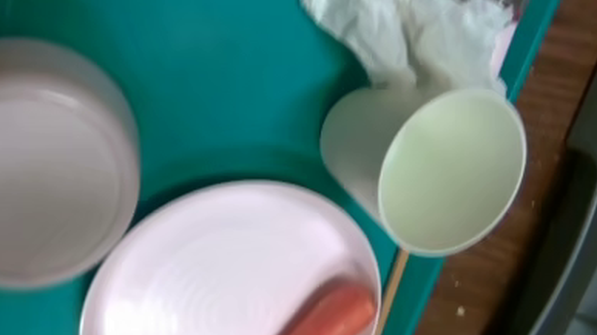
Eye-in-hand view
Verify: the spot at pixel (400,3) has smaller depth from the camera than the spot at pixel (446,323).
[1] Yes
[2] No
Answer: [1] Yes
Is the separation between the spot at pixel (205,195) and the camera under 37 cm?
[1] No
[2] Yes
Answer: [2] Yes
What is the Euclidean distance between the spot at pixel (57,27) and the spot at pixel (446,323)?
[1] 33.1 cm
[2] 57.8 cm
[3] 176.9 cm
[4] 101.2 cm
Answer: [1] 33.1 cm
Give the depth of the spot at pixel (381,113) relative to the camera.
[1] 24.8 cm
[2] 80.5 cm
[3] 36.7 cm
[4] 54.4 cm
Answer: [1] 24.8 cm
The spot at pixel (133,53): more than 10 cm from the lens or not?
[1] No
[2] Yes
Answer: [2] Yes
Tell me the distance between the camera and the spot at pixel (463,81).
[1] 26.7 cm
[2] 42.9 cm
Answer: [1] 26.7 cm
Measure how far the spot at pixel (400,3) and the spot at pixel (205,195) are from each other.
[1] 13.9 cm
[2] 6.6 cm
Answer: [1] 13.9 cm
the spot at pixel (57,27) further than 18 cm from cam
[1] Yes
[2] No
Answer: [1] Yes
